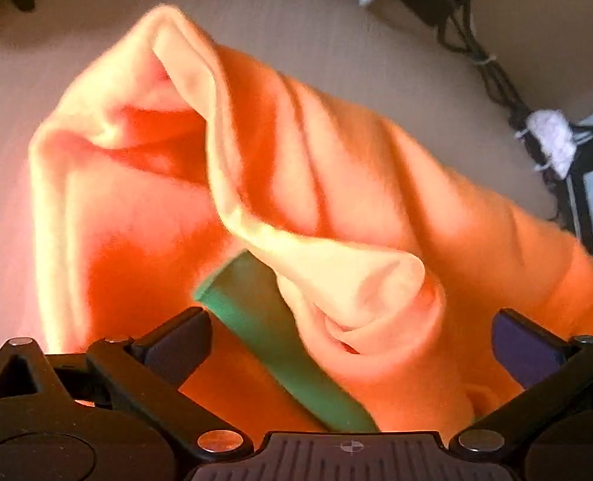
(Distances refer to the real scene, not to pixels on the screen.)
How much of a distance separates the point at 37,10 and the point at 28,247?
0.324 ft

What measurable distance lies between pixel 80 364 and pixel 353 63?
244 mm

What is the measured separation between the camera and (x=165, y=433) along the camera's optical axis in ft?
0.23

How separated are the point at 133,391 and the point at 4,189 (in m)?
0.10

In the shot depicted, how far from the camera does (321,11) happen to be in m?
0.26

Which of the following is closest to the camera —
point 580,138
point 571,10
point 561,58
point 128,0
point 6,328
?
point 6,328

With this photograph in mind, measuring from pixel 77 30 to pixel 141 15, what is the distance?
0.03 m

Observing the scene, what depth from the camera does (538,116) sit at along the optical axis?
42.2cm

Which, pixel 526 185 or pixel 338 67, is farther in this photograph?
pixel 526 185

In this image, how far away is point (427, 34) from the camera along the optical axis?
35.1 centimetres

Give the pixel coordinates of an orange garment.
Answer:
[290, 180]

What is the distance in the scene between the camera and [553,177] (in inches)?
17.27

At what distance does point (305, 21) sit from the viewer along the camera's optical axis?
25.1cm

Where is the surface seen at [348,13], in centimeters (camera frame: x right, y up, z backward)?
(3.4, 15.9, -28.4)

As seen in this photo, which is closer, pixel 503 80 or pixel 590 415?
pixel 590 415

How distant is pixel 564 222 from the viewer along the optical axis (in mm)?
445

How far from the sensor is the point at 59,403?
6.9 centimetres

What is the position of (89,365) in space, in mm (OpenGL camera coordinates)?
(-47, -28, -89)
